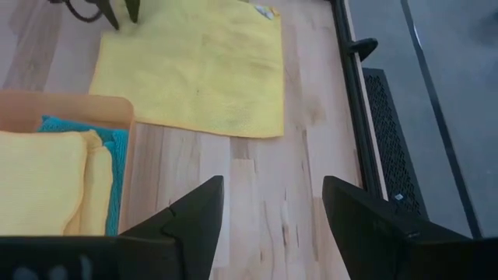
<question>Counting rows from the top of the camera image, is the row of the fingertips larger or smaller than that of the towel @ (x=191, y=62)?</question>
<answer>larger</answer>
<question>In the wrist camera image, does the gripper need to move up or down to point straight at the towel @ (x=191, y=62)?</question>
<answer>up</answer>
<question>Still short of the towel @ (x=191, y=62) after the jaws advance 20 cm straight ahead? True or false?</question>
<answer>true</answer>
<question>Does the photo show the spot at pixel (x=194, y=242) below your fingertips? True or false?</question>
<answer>true</answer>
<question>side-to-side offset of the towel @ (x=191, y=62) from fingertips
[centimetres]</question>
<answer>left 10.9 cm</answer>
